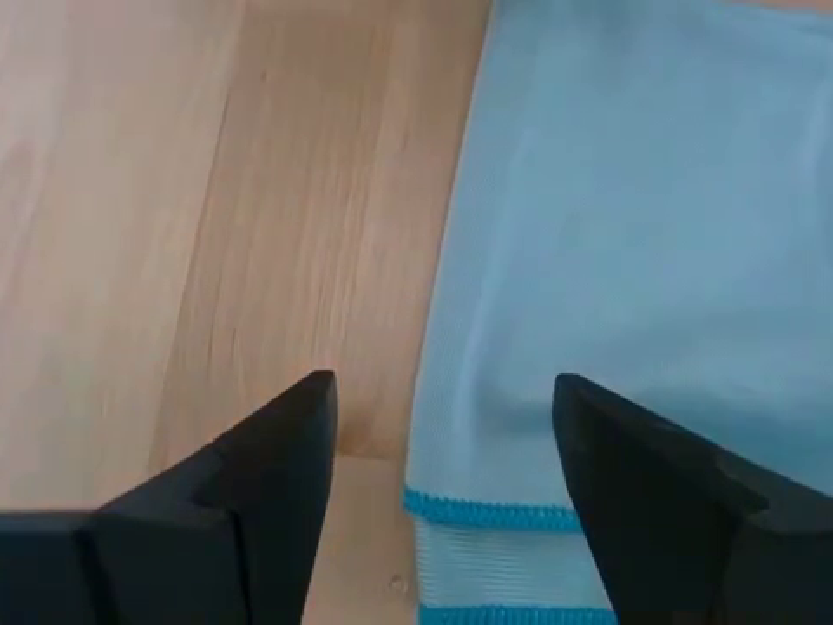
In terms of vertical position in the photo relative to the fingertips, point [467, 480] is further down.
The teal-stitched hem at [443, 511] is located 4.7 centimetres from the end effector's fingertips.
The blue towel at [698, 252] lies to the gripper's right.
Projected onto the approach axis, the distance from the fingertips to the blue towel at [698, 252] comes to 6.0 centimetres.
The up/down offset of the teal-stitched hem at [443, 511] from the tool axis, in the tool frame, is 4.2 centimetres down.
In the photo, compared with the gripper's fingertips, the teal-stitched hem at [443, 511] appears lower.
